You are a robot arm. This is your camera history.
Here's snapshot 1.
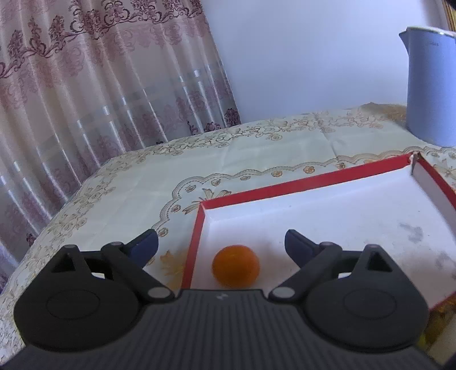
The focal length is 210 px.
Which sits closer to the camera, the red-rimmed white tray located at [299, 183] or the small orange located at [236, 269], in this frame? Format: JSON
{"value": "small orange"}
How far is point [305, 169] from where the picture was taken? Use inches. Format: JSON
{"value_in": 12.4}
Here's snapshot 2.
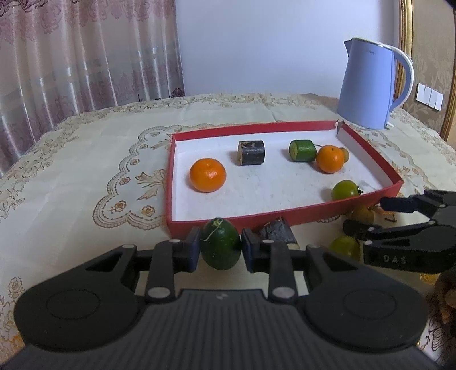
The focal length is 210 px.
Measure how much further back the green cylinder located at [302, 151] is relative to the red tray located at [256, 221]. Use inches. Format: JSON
{"value_in": 3.7}
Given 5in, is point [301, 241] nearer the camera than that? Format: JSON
{"value": false}
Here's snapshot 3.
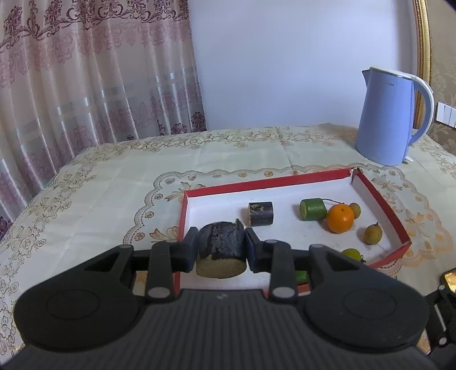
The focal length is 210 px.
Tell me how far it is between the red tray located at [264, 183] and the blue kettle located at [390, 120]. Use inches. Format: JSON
{"value_in": 13.6}
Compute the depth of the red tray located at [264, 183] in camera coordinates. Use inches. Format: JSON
{"value_in": 13.6}
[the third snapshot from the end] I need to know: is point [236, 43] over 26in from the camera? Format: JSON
{"value": true}
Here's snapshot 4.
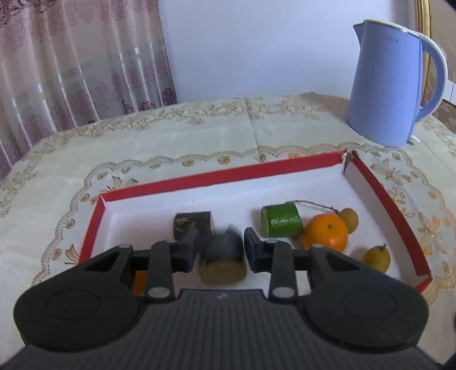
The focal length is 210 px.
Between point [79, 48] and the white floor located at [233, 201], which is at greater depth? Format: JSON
{"value": "point [79, 48]"}
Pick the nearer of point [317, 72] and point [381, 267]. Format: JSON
{"value": "point [381, 267]"}
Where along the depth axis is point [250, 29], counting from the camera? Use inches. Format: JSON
{"value_in": 32.2}
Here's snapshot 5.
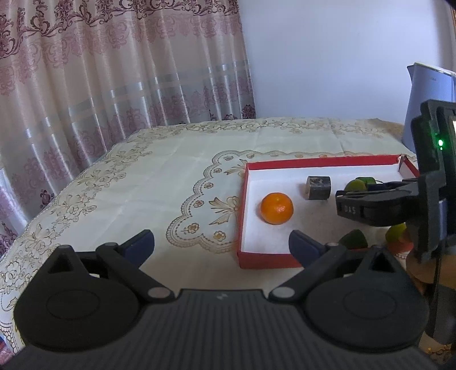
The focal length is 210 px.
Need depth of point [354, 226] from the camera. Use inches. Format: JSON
{"value_in": 9.5}
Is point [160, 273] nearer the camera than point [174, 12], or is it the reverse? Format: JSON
{"value": "point [160, 273]"}
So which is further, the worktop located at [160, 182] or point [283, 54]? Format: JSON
{"value": "point [283, 54]"}
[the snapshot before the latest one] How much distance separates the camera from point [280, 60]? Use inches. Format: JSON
{"value_in": 34.6}
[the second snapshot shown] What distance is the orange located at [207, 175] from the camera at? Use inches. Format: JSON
{"value_in": 9.7}
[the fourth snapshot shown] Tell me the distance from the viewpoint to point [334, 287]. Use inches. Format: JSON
{"value_in": 2.2}
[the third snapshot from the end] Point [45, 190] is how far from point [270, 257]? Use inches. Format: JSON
{"value_in": 25.4}
